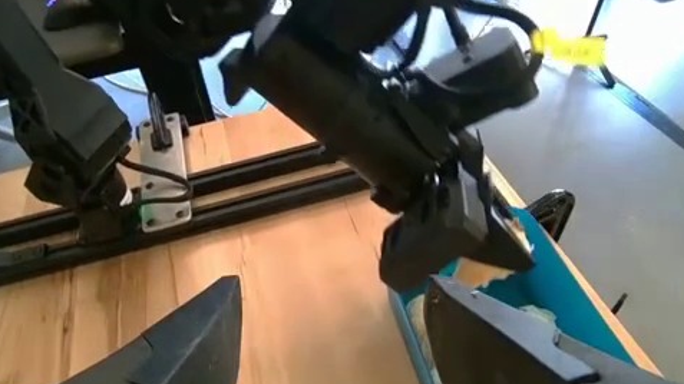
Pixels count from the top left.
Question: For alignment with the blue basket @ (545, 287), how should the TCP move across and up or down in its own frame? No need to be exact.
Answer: right: 18 cm; down: 13 cm

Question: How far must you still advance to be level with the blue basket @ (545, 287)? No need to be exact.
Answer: about 23 cm

